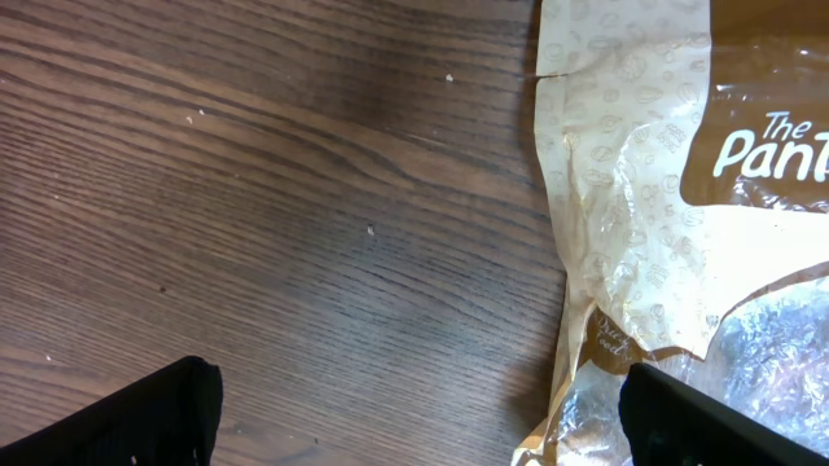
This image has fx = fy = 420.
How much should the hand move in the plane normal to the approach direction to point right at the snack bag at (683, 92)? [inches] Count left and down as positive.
-2.9, -2.3
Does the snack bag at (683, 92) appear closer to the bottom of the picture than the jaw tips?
no
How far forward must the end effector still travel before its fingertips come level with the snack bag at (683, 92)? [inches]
1.8
